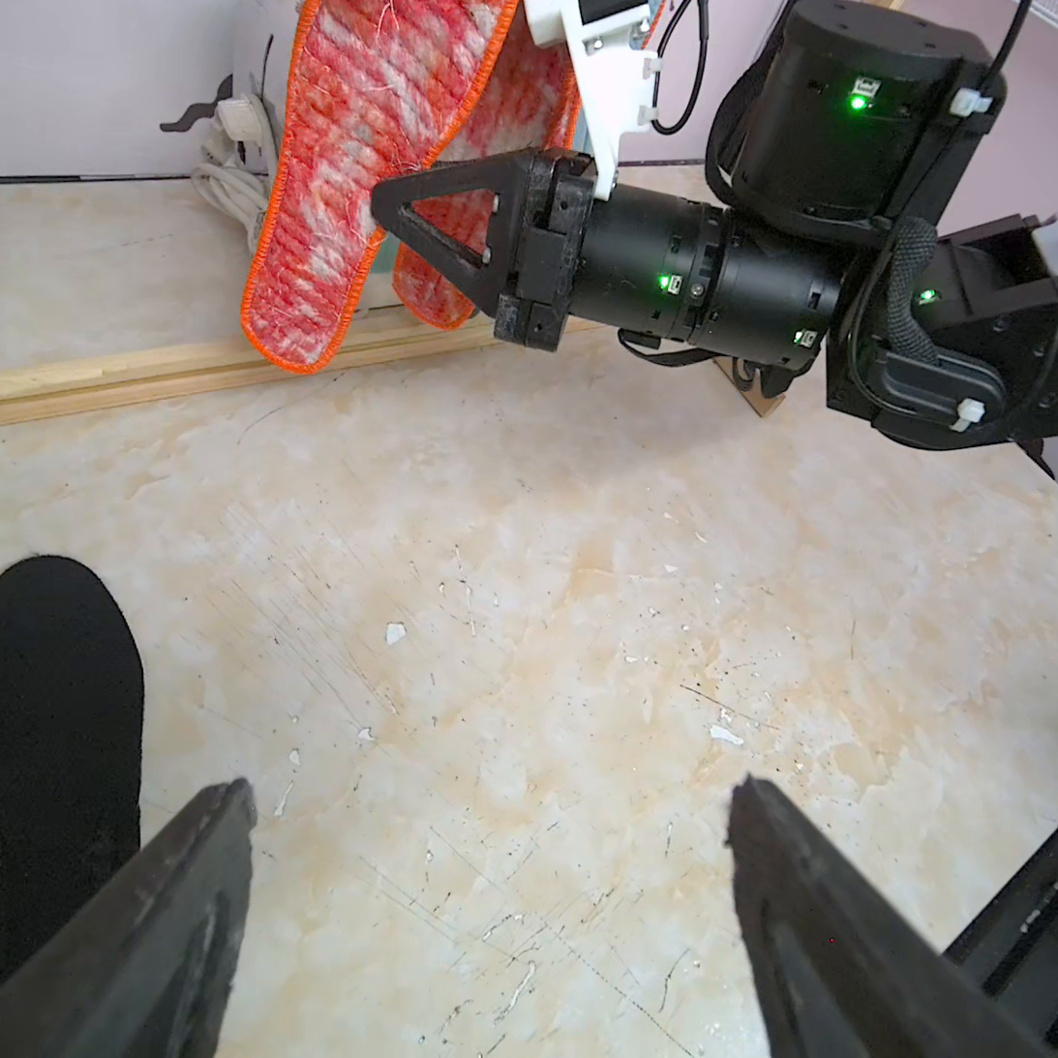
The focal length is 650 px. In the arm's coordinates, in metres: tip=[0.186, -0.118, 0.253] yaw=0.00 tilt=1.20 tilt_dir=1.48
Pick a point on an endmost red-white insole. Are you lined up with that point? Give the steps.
Endmost red-white insole: pixel (378, 116)
Going straight down, the gripper lands at: (352, 979)
Error right in the image ≈ -0.039 m (as if seen from straight overhead; perspective puts the point's pixel right of the landing spot)
Error up in the image ≈ 0.267 m
Image right, in the arm's axes = (cos(yaw), sin(yaw)) = (cos(0.00), sin(0.00)) = (1.000, 0.000)
Image up, in the arm's axes = (-sin(yaw), cos(yaw)) = (0.000, 1.000)
Move = error right * image right + error up * image up = -0.039 * (1.000, 0.000) + 0.267 * (0.000, 1.000) = (-0.039, 0.267) m
Goal = tip + move = (0.186, -0.118) + (-0.039, 0.267) = (0.147, 0.149) m
Distance to move = sqrt((-0.039)^2 + 0.267^2) = 0.270 m
Lined up (within 0.02 m)? 0.270 >= 0.02, so no
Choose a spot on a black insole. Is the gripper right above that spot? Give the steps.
Black insole: pixel (43, 720)
Going straight down, the gripper lands at: (352, 979)
Error right in the image ≈ -0.153 m
Error up in the image ≈ 0.085 m
Image right, in the arm's axes = (cos(yaw), sin(yaw)) = (cos(0.00), sin(0.00)) = (1.000, 0.000)
Image up, in the arm's axes = (-sin(yaw), cos(yaw)) = (0.000, 1.000)
Move = error right * image right + error up * image up = -0.153 * (1.000, 0.000) + 0.085 * (0.000, 1.000) = (-0.153, 0.085) m
Goal = tip + move = (0.186, -0.118) + (-0.153, 0.085) = (0.033, -0.033) m
Distance to move = sqrt((-0.153)^2 + 0.085^2) = 0.175 m
Lined up (within 0.02 m)? 0.175 >= 0.02, so no
